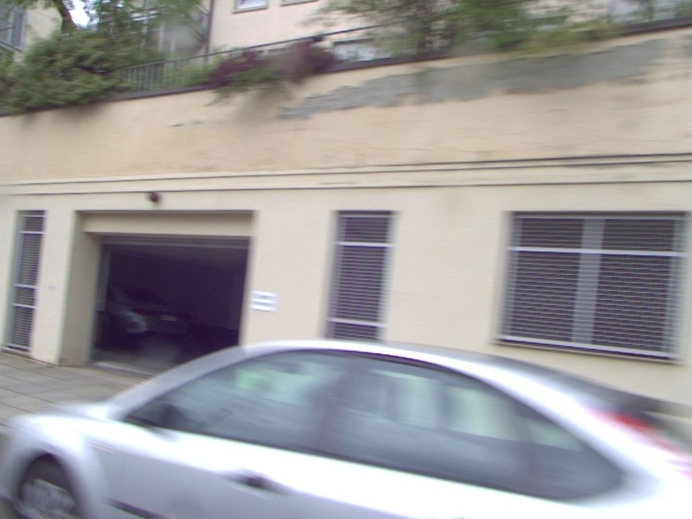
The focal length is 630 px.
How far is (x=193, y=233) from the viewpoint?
9.37m

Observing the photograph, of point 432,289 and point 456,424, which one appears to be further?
point 432,289

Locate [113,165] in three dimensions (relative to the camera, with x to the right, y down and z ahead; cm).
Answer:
(-373, -144, 1002)

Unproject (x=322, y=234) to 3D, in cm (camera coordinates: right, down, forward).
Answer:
(-30, -29, 801)

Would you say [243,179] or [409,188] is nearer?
[409,188]

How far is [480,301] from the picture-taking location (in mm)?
6963

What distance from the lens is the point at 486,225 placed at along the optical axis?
23.1 feet

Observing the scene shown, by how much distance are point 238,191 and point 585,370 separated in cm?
495

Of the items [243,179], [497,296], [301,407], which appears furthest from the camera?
[243,179]

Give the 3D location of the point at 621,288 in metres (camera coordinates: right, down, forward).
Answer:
(5.82, 0.62, 13.66)

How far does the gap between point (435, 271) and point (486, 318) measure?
2.56ft

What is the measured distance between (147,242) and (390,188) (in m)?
4.68

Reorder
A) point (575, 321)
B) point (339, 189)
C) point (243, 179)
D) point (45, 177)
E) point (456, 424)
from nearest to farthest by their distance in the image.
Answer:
1. point (456, 424)
2. point (339, 189)
3. point (243, 179)
4. point (45, 177)
5. point (575, 321)

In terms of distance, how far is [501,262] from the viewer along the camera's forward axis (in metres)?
6.92

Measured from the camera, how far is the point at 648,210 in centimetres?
635

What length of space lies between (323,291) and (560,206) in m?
2.91

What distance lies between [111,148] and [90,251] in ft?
5.84

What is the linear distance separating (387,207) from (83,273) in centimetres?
585

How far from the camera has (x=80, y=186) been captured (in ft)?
34.0

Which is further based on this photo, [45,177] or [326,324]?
[45,177]

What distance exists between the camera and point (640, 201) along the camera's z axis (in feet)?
20.9

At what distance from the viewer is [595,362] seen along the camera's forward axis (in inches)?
250

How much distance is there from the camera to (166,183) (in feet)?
30.9
